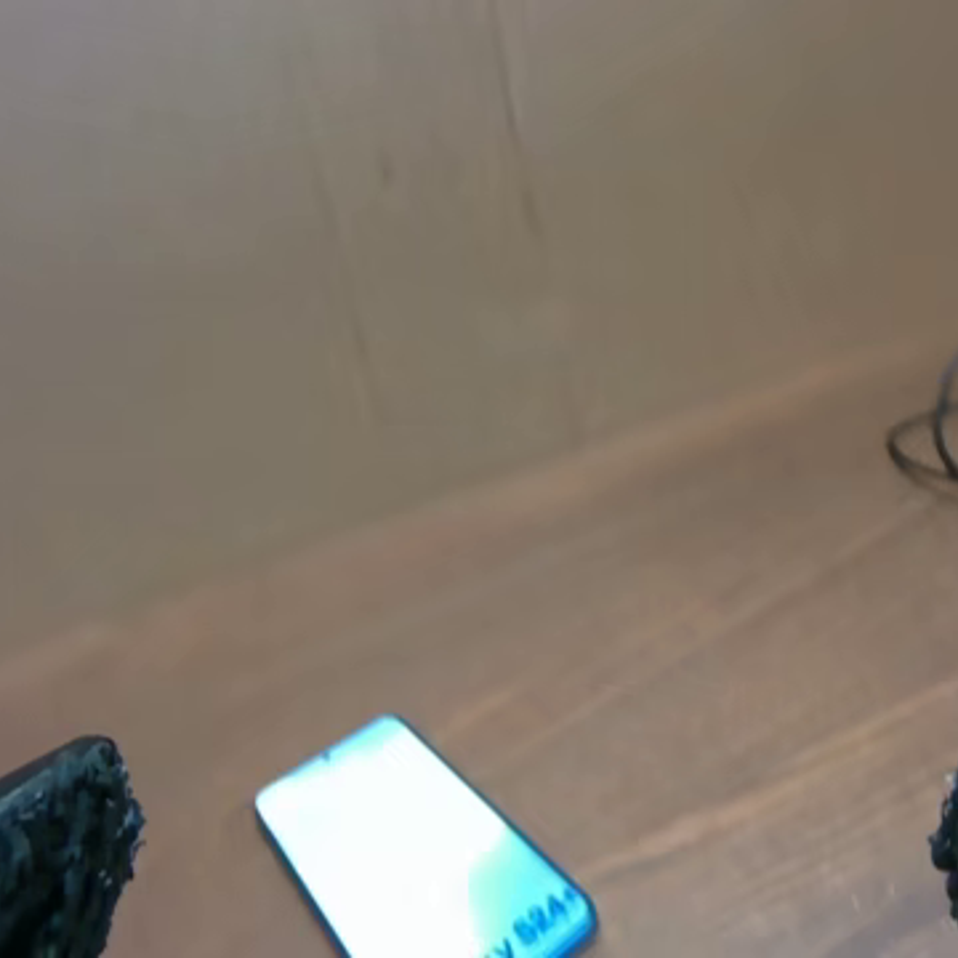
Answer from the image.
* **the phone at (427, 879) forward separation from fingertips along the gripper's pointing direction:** 14 cm
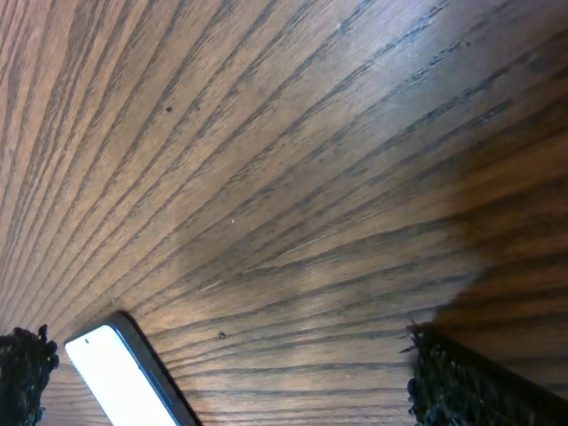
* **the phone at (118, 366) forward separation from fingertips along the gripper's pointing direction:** 6 cm
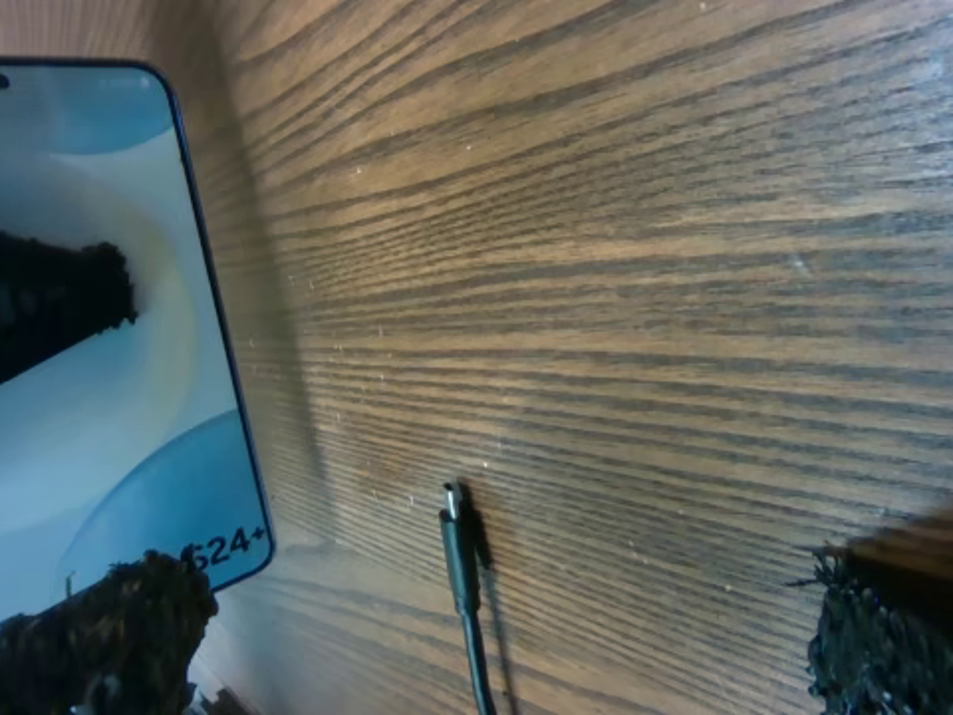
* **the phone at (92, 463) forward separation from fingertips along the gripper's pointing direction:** 7 cm
